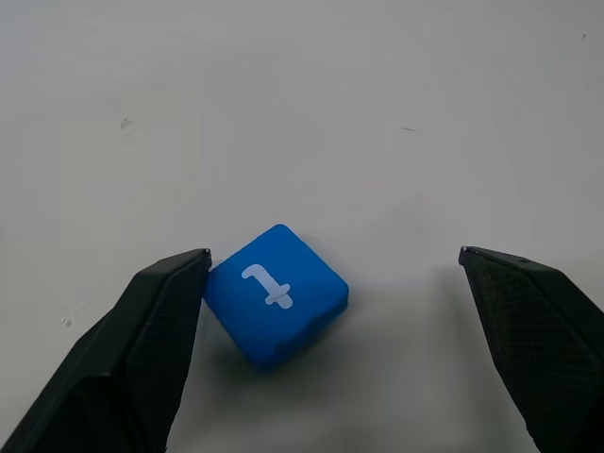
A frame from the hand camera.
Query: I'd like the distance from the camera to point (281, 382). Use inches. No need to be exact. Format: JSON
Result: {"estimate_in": 4}
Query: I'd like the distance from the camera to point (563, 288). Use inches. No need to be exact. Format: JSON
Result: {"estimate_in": 3}
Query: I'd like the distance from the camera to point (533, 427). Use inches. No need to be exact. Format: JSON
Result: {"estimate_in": 3}
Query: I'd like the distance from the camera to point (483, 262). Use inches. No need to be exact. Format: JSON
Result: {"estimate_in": 4}
